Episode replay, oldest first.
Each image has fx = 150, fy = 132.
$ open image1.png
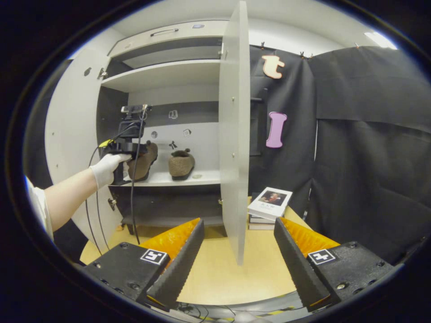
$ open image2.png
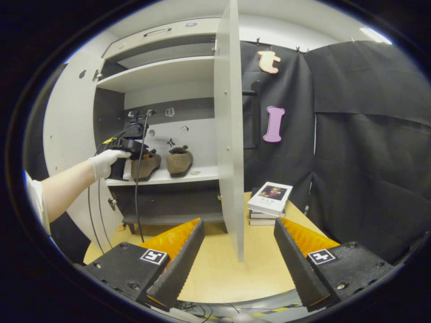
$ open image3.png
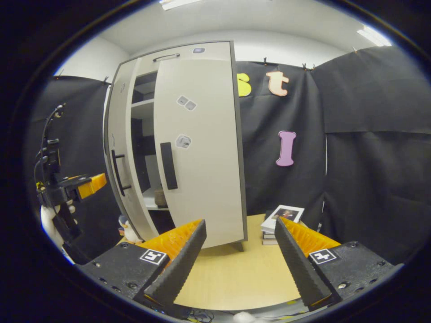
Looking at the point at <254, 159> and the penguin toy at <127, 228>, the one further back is the point at <254, 159>.
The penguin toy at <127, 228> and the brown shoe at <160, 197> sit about 15.4 inches from each other.
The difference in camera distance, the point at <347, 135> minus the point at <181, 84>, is 10.3 inches.
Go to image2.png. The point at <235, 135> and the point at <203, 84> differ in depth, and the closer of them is the point at <235, 135>.
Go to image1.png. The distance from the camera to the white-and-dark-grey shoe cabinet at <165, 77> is 18.2 inches.
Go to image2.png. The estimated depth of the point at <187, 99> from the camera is 25.7 inches.
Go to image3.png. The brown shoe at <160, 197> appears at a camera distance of 19.2 inches.
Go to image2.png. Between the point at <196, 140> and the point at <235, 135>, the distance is 21.9 inches.
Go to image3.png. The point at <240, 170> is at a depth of 18.3 inches.
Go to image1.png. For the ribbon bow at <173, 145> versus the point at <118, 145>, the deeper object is the ribbon bow at <173, 145>.
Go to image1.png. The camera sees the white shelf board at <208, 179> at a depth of 19.3 inches.
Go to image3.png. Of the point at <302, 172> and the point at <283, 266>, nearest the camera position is the point at <283, 266>.
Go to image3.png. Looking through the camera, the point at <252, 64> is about 35.6 inches away.
